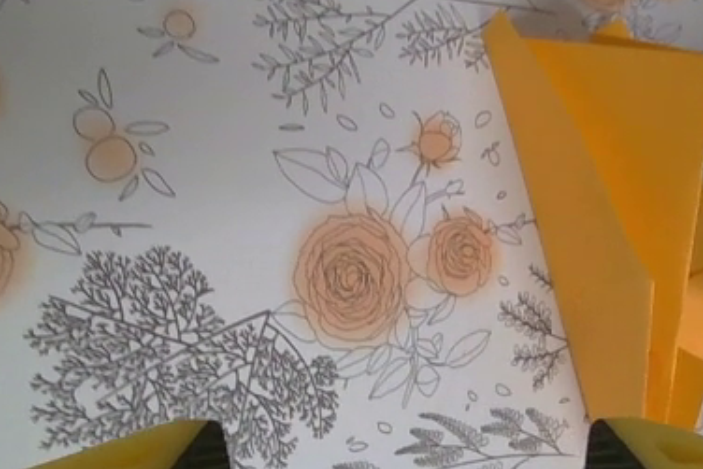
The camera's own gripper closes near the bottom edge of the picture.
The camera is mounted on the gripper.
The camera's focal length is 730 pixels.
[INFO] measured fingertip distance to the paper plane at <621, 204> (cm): 16.6
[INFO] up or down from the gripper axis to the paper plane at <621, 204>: down
